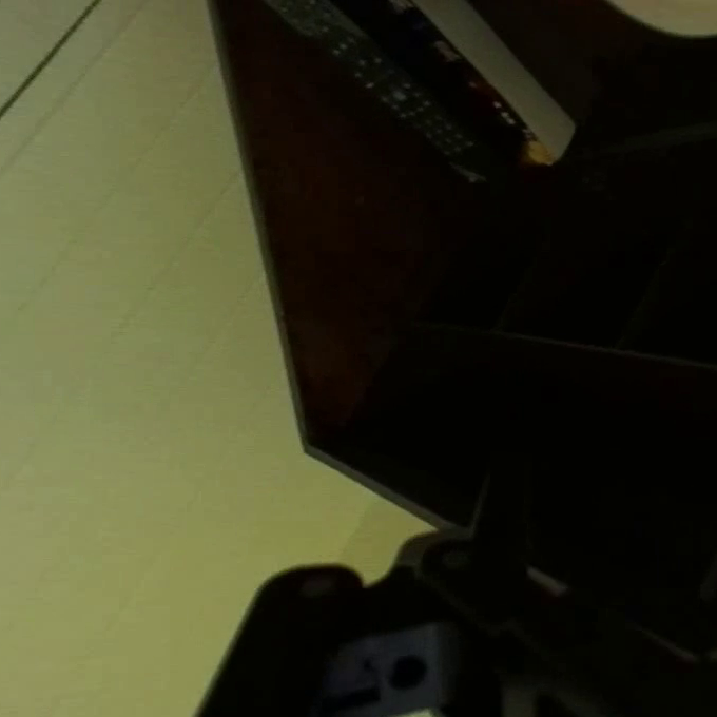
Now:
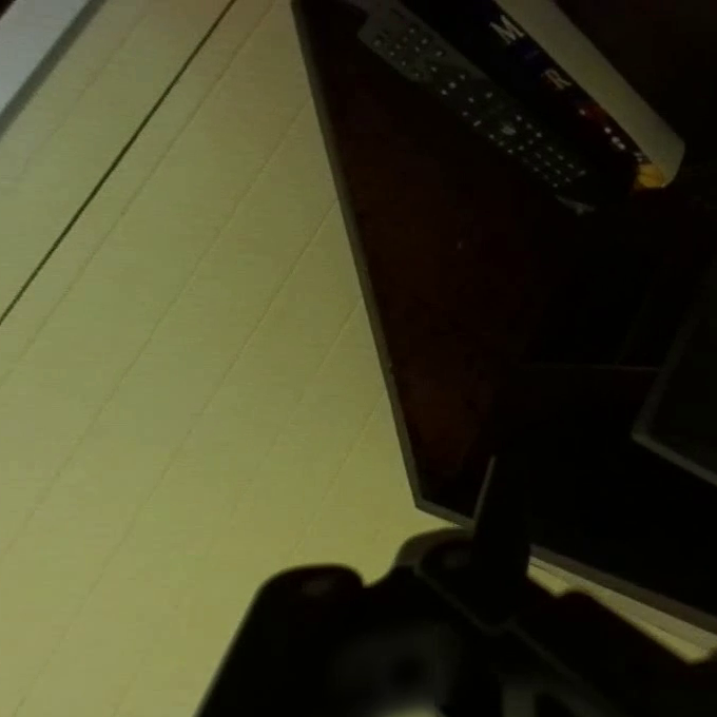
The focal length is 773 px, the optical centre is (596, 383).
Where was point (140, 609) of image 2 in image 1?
[37, 534]
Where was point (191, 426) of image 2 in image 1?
[98, 356]
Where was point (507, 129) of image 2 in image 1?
[398, 94]
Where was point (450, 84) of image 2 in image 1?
[341, 45]
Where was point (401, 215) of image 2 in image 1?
[300, 167]
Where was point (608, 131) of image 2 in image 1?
[498, 105]
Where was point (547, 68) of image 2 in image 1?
[437, 39]
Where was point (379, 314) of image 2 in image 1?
[272, 263]
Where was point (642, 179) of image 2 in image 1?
[531, 155]
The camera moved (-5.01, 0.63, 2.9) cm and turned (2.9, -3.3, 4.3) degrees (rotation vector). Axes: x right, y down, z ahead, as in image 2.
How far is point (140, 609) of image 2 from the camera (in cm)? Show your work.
In image 1: (37, 534)
Lens distortion: small
Corrected for the turn = (37, 534) rotated by (-2.9, 3.3, -4.3) degrees = (110, 607)
Parallax in x = 110 - 140 = -30 px
Pixels from centre = 110 - 596 = -486 px
Depth = (focal length * move right - pixels from centre * move ahead) / parallax = (773 * (-5.01) - (-486) * 2.9) / (-30) = (-3872.73 - (-1409.4)) / (-30) = -2463.33 / (-30) = 82.1 cm
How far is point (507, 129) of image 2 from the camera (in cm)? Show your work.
In image 1: (398, 94)
Lens distortion: small
Corrected for the turn = (398, 94) rotated by (-2.9, 3.3, -4.3) degrees = (429, 155)
Parallax in x = 429 - 507 = -78 px
Pixels from centre = 429 - 596 = -167 px
Depth = (focal length * move right - pixels from centre * move ahead) / parallax = (773 * (-5.01) - (-167) * 2.9) / (-78) = (-3872.73 - (-484.3)) / (-78) = -3388.43 / (-78) = 43.4 cm
